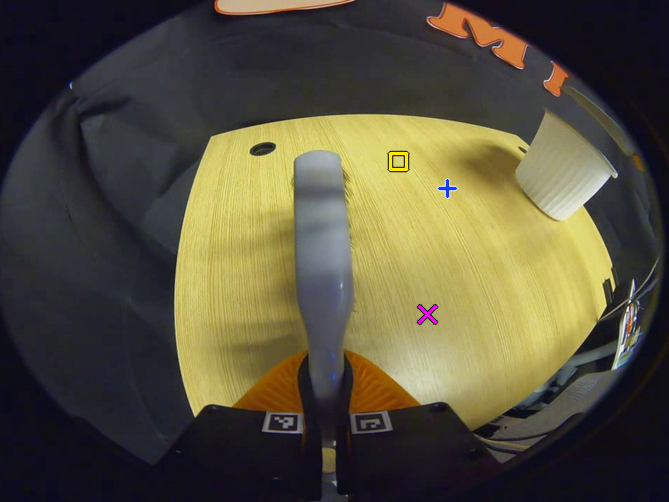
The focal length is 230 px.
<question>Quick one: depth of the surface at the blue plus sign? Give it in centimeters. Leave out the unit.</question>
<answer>23.6</answer>
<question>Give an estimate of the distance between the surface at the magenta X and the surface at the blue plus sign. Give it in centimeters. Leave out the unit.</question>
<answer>17.2</answer>
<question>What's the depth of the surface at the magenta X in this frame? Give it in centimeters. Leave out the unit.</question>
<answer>17.1</answer>
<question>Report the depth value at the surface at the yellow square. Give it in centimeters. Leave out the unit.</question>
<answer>25.2</answer>
